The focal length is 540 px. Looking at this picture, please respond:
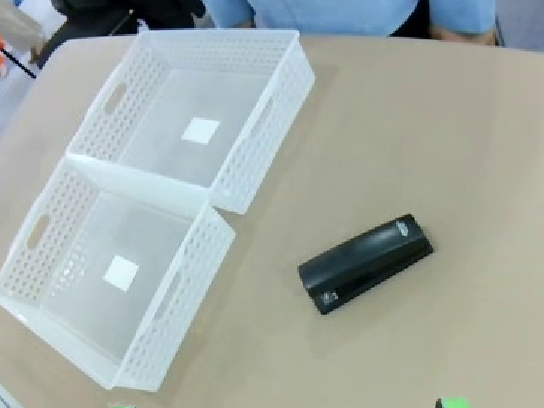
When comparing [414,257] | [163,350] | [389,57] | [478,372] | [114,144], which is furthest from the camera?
[114,144]

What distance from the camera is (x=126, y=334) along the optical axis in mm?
595

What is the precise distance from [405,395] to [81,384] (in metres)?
0.389

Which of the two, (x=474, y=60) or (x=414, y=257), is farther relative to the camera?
(x=474, y=60)

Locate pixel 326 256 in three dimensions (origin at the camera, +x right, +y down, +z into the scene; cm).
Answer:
(4.7, 4.5, 46.3)

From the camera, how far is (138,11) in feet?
7.306

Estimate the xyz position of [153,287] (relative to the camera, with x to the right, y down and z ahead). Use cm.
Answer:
(-13.7, 9.5, 60.9)

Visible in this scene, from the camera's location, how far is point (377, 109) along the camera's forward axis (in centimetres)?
57.5

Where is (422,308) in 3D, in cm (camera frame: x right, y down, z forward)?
(13.0, 8.9, 45.0)

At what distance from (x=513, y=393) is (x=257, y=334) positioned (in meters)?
0.247

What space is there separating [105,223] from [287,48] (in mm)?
332

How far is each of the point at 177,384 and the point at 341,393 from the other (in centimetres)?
18.3

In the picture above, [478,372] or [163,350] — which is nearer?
[478,372]

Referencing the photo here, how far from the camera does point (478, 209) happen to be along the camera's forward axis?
1.528 feet

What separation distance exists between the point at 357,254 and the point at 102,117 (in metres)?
0.448

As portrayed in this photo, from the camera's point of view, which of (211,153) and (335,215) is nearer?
(335,215)

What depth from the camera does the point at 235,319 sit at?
537 mm

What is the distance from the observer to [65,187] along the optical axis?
0.702 meters

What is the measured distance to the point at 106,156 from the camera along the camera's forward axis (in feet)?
2.447

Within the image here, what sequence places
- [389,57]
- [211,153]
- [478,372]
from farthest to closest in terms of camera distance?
[211,153], [389,57], [478,372]

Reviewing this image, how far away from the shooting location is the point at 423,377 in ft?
1.379

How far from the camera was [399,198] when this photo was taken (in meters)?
0.512

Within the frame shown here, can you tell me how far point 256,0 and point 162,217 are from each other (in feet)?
1.052
